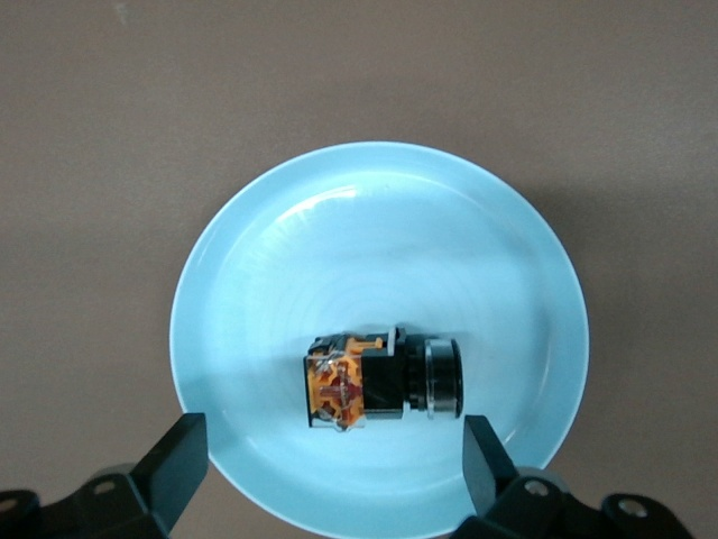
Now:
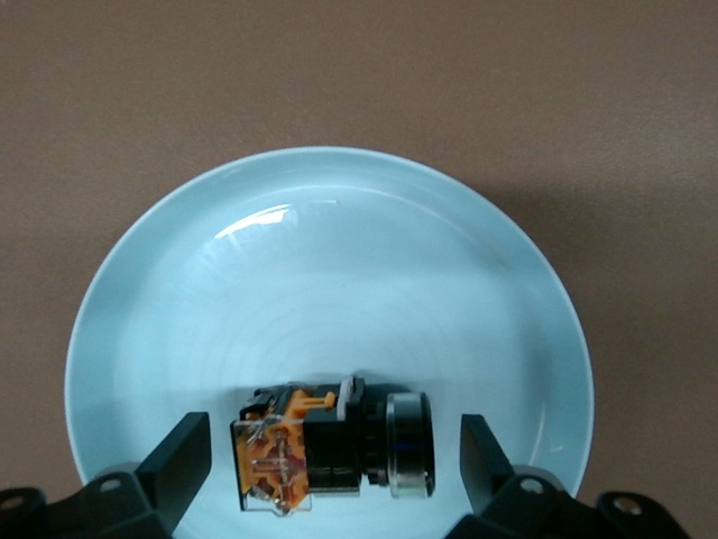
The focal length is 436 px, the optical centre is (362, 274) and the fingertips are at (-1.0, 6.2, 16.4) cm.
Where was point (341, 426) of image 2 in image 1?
[390, 360]
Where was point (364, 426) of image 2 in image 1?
[407, 361]
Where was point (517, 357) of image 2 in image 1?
[530, 321]
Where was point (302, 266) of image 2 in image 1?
[356, 238]
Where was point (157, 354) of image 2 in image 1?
[237, 308]
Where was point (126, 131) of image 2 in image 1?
[216, 126]
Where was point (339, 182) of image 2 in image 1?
[388, 170]
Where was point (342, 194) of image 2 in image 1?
[391, 180]
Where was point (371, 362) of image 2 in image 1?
[410, 316]
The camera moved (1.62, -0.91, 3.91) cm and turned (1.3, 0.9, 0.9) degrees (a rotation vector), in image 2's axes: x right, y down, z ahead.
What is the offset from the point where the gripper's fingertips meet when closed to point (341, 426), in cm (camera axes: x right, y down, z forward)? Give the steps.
Same point in image 1: (390, 360)
Lens distortion: small
Without the rotation = (390, 360) rotated by (-1.3, -0.9, -0.9) degrees = (385, 370)
Shift in y = 370 - 426 = -56 px
Pixels from centre = 370 - 274 = 96 px
Depth = (focal length × move down - pixels from centre × move ahead) / shift = (436 × (-0.91) - 96 × 3.91) / (-56) = (-396.76 - 375.36) / (-56) = -772.12 / (-56) = 13.8 cm
Right of the camera = (x - centre x) × depth / focal length = (341 - 362) × 13.8 / 436 = -0.7 cm
Down from the camera = (y - centre y) × depth / focal length = (426 - 274) × 13.8 / 436 = 4.8 cm
Offset = (right, down, depth) - fingertips = (-0.7, 4.8, 13.8) - (-1.0, 6.2, 16.4) = (0.3, -1.4, -2.6) cm
Is that point where the fingertips would close? maybe
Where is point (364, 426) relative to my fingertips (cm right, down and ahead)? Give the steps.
Same point in image 1: (407, 361)
Lens distortion: small
Without the rotation = (407, 361) rotated by (-1.3, -0.9, -0.9) degrees = (402, 371)
Shift in y = 371 - 426 = -55 px
Pixels from centre = 371 - 274 = 97 px
Depth = (focal length × move down - pixels from centre × move ahead) / shift = (436 × (-0.91) - 97 × 3.91) / (-55) = (-396.76 - 379.27) / (-55) = -776.03 / (-55) = 14.1 cm
Right of the camera = (x - centre x) × depth / focal length = (364 - 362) × 14.1 / 436 = 0.1 cm
Down from the camera = (y - centre y) × depth / focal length = (426 - 274) × 14.1 / 436 = 4.9 cm
Offset = (right, down, depth) - fingertips = (0.1, 4.9, 14.1) - (-1.0, 6.2, 16.4) = (1.1, -1.3, -2.3) cm
Is that point where the fingertips would close? maybe
